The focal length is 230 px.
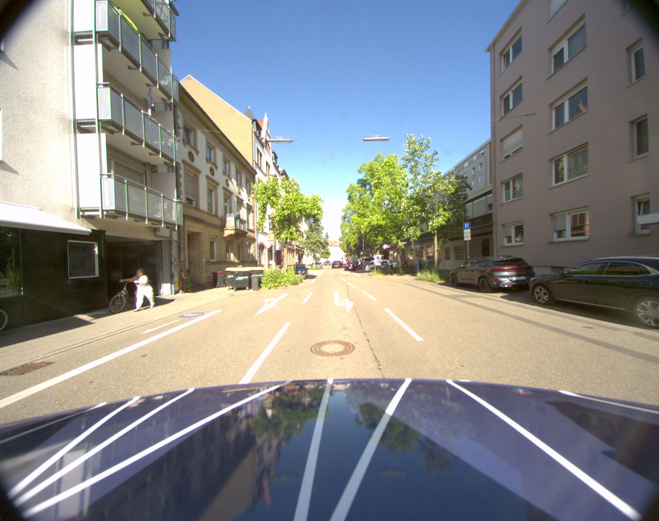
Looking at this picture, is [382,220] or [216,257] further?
[382,220]

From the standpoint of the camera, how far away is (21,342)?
5.42 metres

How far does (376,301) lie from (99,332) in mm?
8608

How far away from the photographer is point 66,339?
5680 millimetres

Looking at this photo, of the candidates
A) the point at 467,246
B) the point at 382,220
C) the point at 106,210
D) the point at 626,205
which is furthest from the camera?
the point at 467,246

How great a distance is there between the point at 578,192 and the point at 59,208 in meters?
19.5

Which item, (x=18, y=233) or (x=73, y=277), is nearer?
(x=18, y=233)

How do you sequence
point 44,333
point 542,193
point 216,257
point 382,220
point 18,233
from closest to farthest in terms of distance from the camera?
point 18,233, point 44,333, point 542,193, point 216,257, point 382,220

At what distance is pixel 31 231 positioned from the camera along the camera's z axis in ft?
16.7

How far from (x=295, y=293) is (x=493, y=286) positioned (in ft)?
30.6

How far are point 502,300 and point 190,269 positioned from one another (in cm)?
1625

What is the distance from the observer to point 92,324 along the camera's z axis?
273 inches

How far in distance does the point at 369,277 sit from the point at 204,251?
45.7ft

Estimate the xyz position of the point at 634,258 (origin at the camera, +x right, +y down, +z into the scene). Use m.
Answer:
(11.06, -0.17, 8.41)

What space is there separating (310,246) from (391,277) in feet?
67.0

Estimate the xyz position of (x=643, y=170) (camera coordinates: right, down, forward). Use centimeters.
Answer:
(1097, -323, 811)

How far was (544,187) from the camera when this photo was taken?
39.2 ft

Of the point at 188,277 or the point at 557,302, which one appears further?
the point at 188,277

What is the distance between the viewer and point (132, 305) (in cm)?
839

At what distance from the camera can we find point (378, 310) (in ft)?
25.4

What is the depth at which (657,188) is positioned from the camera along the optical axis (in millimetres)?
7780

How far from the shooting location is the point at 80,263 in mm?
7653

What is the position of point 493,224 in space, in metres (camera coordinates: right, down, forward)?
(11.08, -2.62, 15.73)
